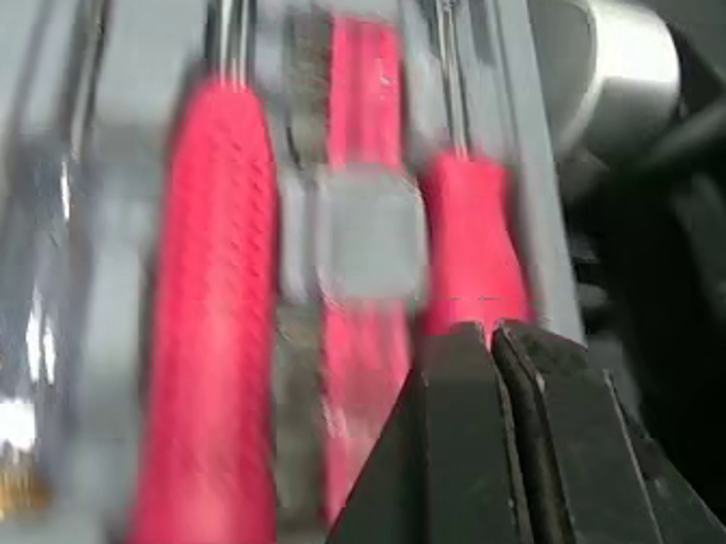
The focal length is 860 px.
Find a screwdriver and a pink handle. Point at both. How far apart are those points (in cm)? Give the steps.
Screwdriver: pixel (474, 270), depth ≈ 15.5 cm
Pink handle: pixel (206, 493), depth ≈ 12.6 cm
Offset in the image plane ≈ 5.3 cm
Depth offset = 15.5 - 12.6 = 2.9 cm
Distance = √(offset in the image plane² + depth offset²) = √(5.3² + 2.9²) = 6.0 cm
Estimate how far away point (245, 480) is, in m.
0.129
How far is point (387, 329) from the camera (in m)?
0.148
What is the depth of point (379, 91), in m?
0.179
